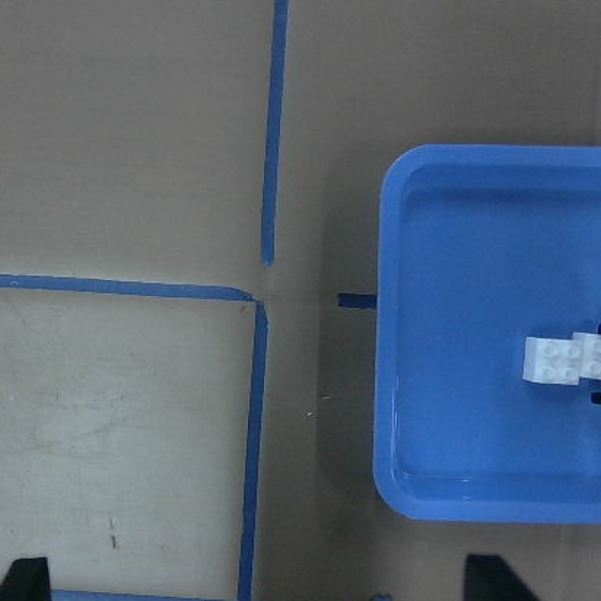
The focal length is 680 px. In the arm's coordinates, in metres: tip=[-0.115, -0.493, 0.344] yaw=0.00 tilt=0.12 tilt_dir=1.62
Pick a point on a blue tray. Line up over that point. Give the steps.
Blue tray: at (511, 244)
Where the gripper would land: (232, 399)
Error right in the picture ~ 0.211 m
Error up in the picture ~ 0.113 m
Picture right, in the arm's axes = (cos(yaw), sin(yaw)) = (cos(0.00), sin(0.00)) = (1.000, 0.000)
Picture up, in the arm's axes = (-sin(yaw), cos(yaw)) = (0.000, 1.000)
Move = error right * picture right + error up * picture up = 0.211 * (1.000, 0.000) + 0.113 * (0.000, 1.000) = (0.211, 0.113) m
Target = tip + move = (-0.115, -0.493) + (0.211, 0.113) = (0.096, -0.380) m
Distance to move = sqrt(0.211**2 + 0.113**2) = 0.239 m
Already lined up (within 0.02 m)? 0.239 >= 0.02, so no
